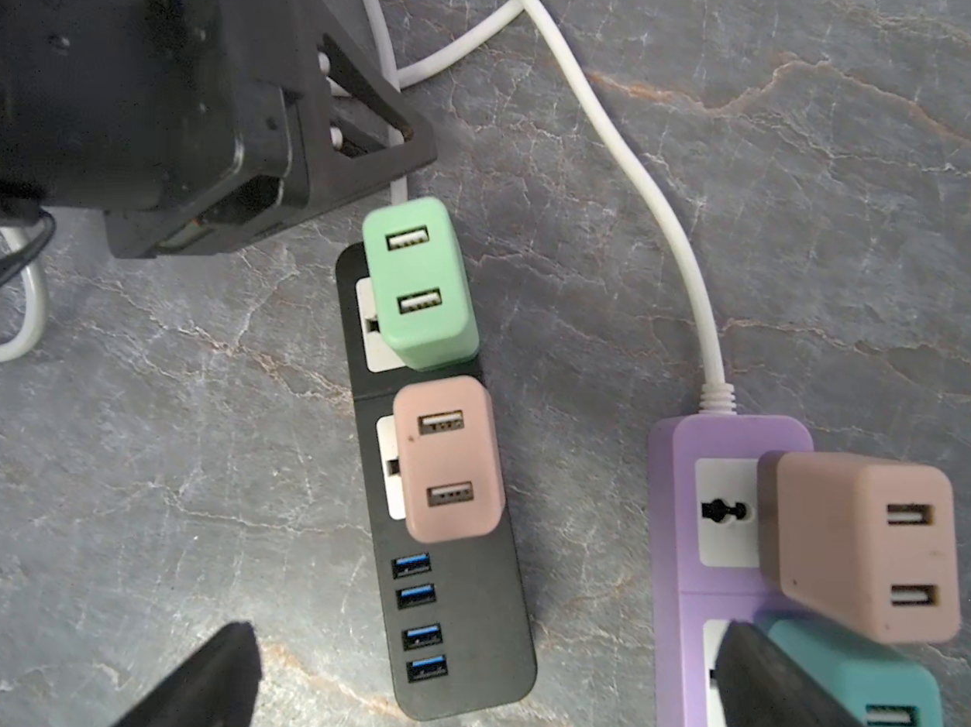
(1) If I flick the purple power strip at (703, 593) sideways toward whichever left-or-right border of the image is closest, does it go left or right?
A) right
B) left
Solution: A
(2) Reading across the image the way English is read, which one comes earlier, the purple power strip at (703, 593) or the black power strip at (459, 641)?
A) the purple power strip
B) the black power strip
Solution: B
